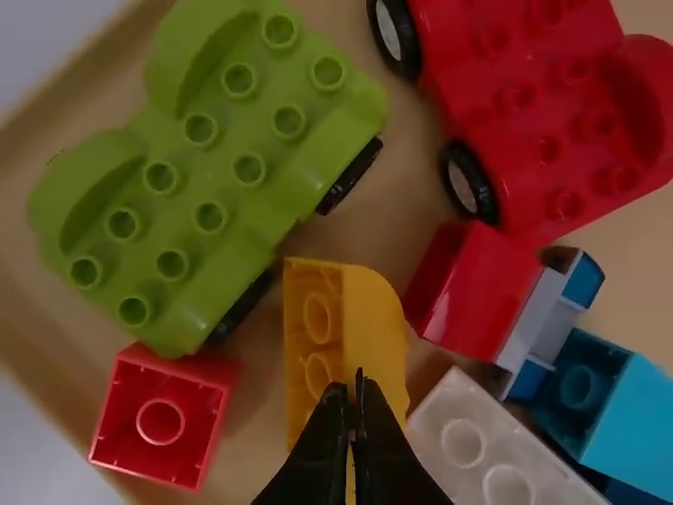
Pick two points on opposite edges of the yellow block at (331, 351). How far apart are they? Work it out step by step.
Physical size: about 3.4 cm
Edge pixels: (284, 353), (407, 350)
Size in pixels = sqrt((407 - 284)^2 + (353 - 350)^2) = 123 px
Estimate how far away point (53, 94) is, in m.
0.12
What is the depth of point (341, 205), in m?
0.13
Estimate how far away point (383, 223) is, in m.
0.13
